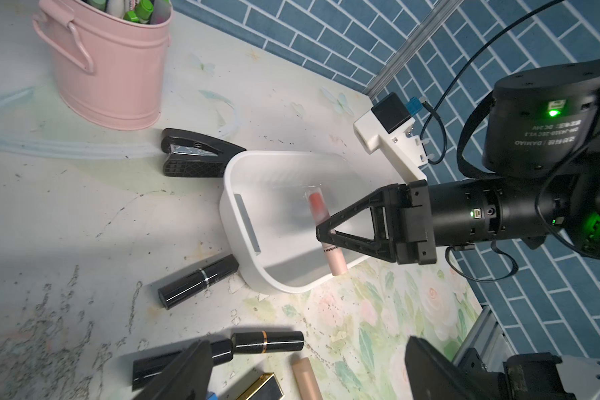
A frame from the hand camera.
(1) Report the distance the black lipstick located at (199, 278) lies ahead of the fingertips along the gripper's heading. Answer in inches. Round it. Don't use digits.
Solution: Four inches
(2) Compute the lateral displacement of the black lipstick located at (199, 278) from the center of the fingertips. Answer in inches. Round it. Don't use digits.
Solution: Four inches to the left
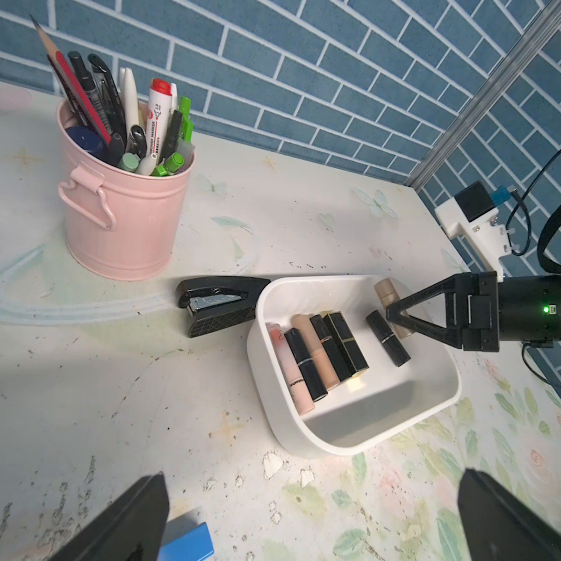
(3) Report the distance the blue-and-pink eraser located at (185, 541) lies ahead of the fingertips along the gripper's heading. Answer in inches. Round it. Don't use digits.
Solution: Two inches
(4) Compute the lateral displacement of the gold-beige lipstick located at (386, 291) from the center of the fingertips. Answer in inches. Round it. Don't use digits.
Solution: Three inches to the right
